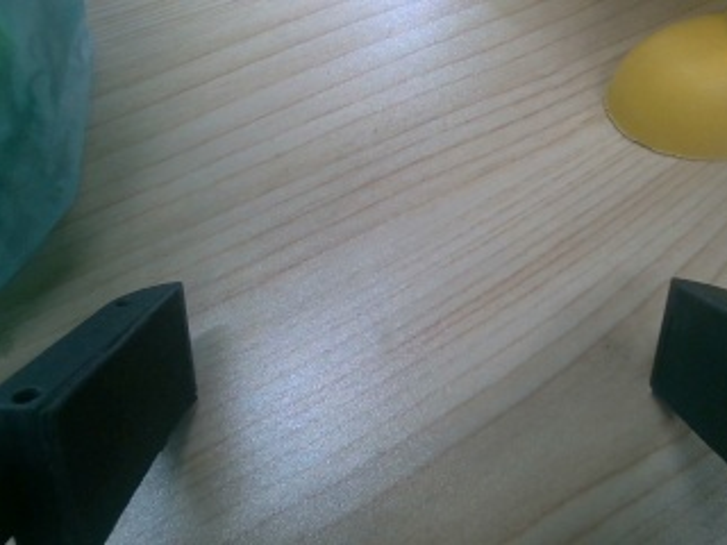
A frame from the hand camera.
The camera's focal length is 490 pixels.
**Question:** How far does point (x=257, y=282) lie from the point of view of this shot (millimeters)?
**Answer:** I'd say 113 mm.

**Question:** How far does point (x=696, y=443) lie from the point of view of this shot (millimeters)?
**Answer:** I'd say 95 mm.

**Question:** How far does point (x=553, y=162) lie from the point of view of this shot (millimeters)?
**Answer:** I'd say 126 mm.

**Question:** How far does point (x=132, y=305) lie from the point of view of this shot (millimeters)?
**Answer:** I'd say 76 mm.

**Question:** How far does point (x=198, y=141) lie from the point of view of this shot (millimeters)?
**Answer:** I'd say 131 mm.

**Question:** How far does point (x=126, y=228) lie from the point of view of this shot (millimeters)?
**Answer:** I'd say 120 mm.

